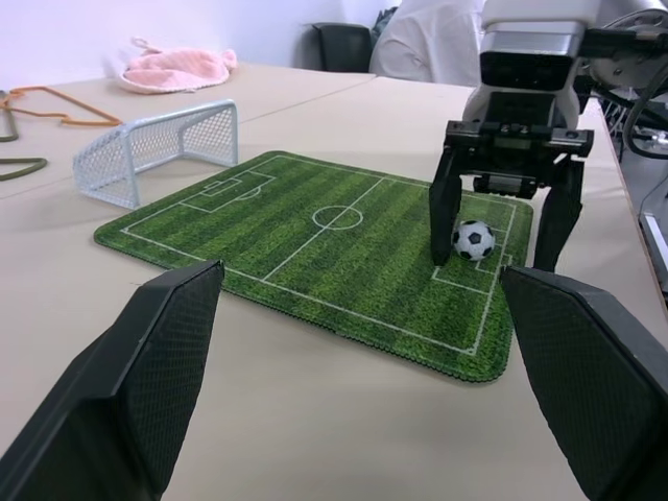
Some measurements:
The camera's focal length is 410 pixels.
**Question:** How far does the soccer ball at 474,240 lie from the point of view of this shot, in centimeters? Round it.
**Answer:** 23

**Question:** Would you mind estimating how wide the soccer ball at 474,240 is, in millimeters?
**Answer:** 22

